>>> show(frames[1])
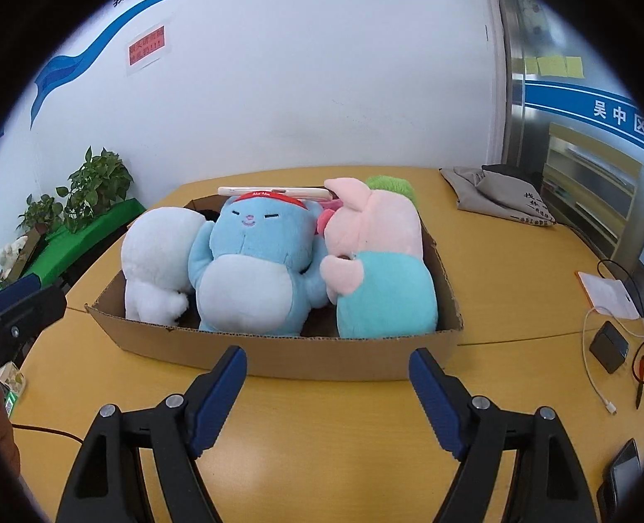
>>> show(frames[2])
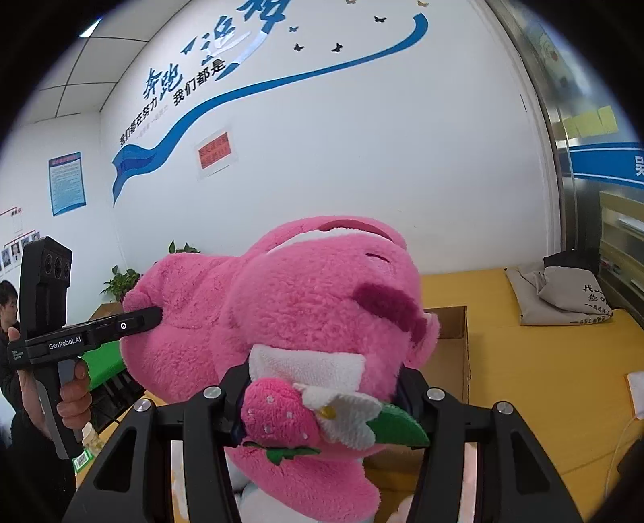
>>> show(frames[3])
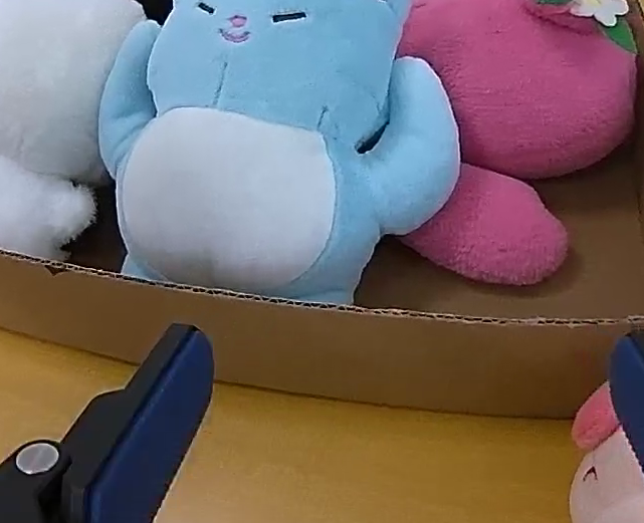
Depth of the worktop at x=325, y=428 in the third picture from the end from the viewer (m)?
0.203 meters
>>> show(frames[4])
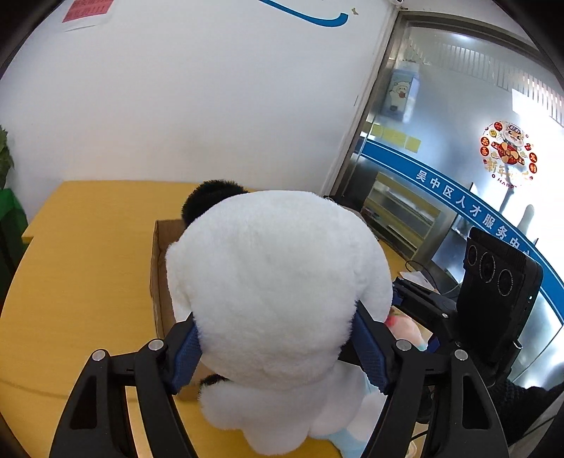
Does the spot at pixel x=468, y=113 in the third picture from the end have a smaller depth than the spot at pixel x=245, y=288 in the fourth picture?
no
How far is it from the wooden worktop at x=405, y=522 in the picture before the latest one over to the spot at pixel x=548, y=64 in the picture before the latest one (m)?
0.230 meters
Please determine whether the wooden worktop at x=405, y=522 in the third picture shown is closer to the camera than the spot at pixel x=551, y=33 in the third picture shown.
yes
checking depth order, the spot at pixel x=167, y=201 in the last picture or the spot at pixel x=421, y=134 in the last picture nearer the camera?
the spot at pixel x=167, y=201 in the last picture
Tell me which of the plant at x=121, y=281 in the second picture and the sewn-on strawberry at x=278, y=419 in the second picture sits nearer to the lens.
the sewn-on strawberry
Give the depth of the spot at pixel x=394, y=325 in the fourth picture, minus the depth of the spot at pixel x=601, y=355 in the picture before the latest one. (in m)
0.163 meters
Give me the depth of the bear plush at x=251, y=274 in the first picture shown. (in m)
0.239 meters
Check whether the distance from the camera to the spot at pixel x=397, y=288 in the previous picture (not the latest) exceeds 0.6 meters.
no
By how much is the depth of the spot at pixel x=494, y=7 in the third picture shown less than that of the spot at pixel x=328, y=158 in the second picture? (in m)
0.569 meters
